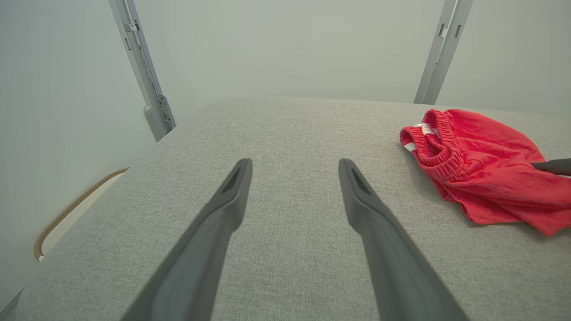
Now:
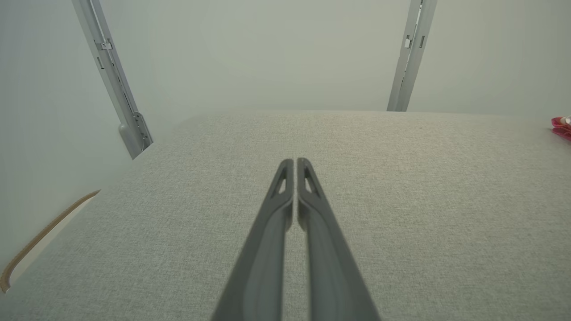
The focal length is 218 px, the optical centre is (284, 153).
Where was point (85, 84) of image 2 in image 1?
[113, 65]
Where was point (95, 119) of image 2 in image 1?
[122, 100]
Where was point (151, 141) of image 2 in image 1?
[173, 124]
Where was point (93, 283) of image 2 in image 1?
[124, 257]
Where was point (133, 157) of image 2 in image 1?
[157, 139]
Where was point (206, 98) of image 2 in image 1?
[228, 83]
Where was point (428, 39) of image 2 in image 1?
[464, 29]
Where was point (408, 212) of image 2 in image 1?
[442, 210]
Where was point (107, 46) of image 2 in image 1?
[134, 28]
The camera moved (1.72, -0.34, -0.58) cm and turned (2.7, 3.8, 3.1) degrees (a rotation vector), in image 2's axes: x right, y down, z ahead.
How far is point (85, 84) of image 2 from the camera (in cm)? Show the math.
In image 1: (113, 65)
Lens distortion: too large to triangulate
Depth by eye ≈ 60.2 cm
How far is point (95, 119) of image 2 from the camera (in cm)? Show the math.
In image 1: (122, 100)
Lens distortion: too large to triangulate
Depth by eye ≈ 64.1 cm
